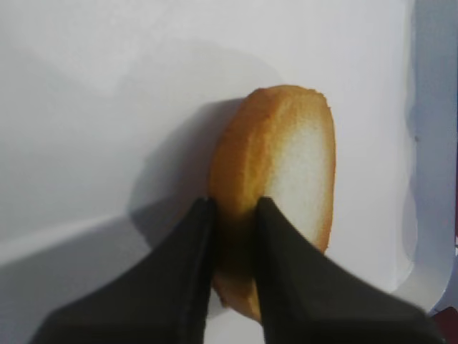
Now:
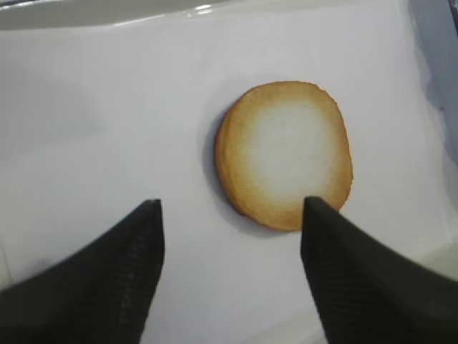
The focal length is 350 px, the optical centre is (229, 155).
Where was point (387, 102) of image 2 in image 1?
[374, 127]
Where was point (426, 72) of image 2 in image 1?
[412, 94]
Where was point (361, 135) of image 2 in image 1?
[344, 165]
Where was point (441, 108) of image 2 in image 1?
[415, 139]
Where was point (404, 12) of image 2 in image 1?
[408, 17]
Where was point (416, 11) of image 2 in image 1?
[419, 19]
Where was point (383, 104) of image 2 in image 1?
[370, 128]
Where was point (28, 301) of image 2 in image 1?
on the gripper
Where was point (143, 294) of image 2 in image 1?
on the gripper
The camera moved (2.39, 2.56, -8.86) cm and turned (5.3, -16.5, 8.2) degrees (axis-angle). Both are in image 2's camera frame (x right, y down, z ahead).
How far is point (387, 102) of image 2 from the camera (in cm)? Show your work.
Match in image 1: (374, 127)
Lens distortion: small
Without the rotation = (374, 127) rotated by (-5.3, 16.5, -8.2) degrees = (506, 125)
Disparity in x = 506 - 387 = 119 px
Pixels from centre = 506 - 229 = 277 px
Depth = (focal length * move right - pixels from centre * move ahead) / disparity = (350 * 2.39 - 277 * (-8.86)) / 119 = (836.5 - (-2454.22)) / 119 = 3290.72 / 119 = 27.7 cm
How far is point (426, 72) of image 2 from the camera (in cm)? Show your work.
Match in image 1: (412, 94)
Lens distortion: small
Without the rotation = (412, 94) rotated by (-5.3, 16.5, -8.2) degrees = (551, 78)
Disparity in x = 551 - 426 = 125 px
Pixels from centre = 551 - 229 = 322 px
Depth = (focal length * move right - pixels from centre * move ahead) / disparity = (350 * 2.39 - 322 * (-8.86)) / 125 = (836.5 - (-2852.92)) / 125 = 3689.42 / 125 = 29.5 cm
